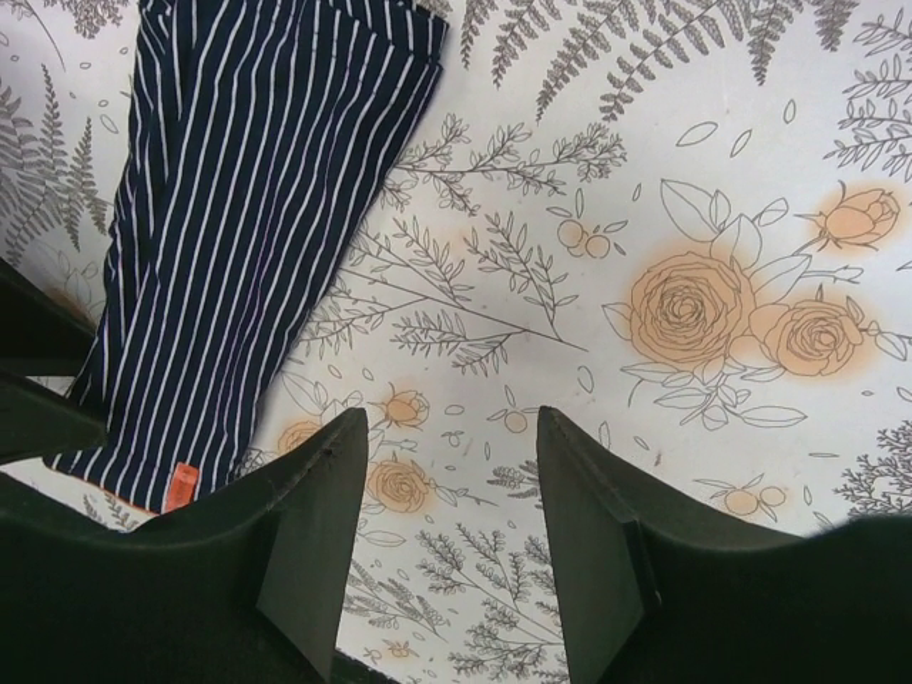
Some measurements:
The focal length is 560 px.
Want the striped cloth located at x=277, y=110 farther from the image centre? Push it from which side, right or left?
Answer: right
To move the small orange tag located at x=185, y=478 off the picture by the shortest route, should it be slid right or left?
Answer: left
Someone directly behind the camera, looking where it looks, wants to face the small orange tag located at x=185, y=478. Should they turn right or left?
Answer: left
